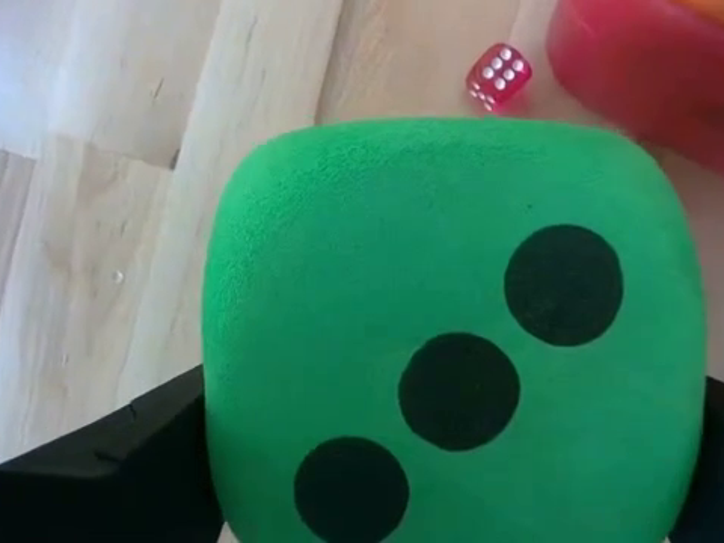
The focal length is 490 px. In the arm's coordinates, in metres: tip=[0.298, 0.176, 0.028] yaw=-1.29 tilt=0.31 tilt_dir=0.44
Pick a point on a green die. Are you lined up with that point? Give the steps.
Green die: pixel (456, 326)
Going straight down, the gripper lands at: (436, 360)
Offset right in the image ≈ 0.002 m
Offset up in the image ≈ 0.014 m
Image right, in the arm's axes = (cos(yaw), sin(yaw)) = (cos(-1.29), sin(-1.29)) = (0.277, -0.961)
Image up, in the arm's axes = (-sin(yaw), cos(yaw)) = (0.961, 0.277)
Move = offset right · image right + offset up · image up = 0.002 · (0.277, -0.961) + 0.014 · (0.961, 0.277) = (0.014, 0.002) m
New position = tip + move = (0.298, 0.176) + (0.014, 0.002) = (0.312, 0.178) m
Length of the move = √(0.014² + 0.002²) = 0.014 m
Lined up (within 0.02 m)? 0.014 < 0.02, so yes
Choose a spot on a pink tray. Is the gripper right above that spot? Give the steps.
Pink tray: pixel (697, 88)
Going straight down, the gripper lands at: (436, 360)
Offset right in the image ≈ 0.056 m
Offset up in the image ≈ 0.060 m
Image right, in the arm's axes = (cos(yaw), sin(yaw)) = (cos(-1.29), sin(-1.29)) = (0.277, -0.961)
Image up, in the arm's axes = (-sin(yaw), cos(yaw)) = (0.961, 0.277)
Move = offset right · image right + offset up · image up = 0.056 · (0.277, -0.961) + 0.060 · (0.961, 0.277) = (0.073, -0.037) m
New position = tip + move = (0.298, 0.176) + (0.073, -0.037) = (0.371, 0.139) m
Length of the move = √(0.073² + (-0.037)²) = 0.082 m
Lined up (within 0.02 m)? 0.082 ≥ 0.02, so no
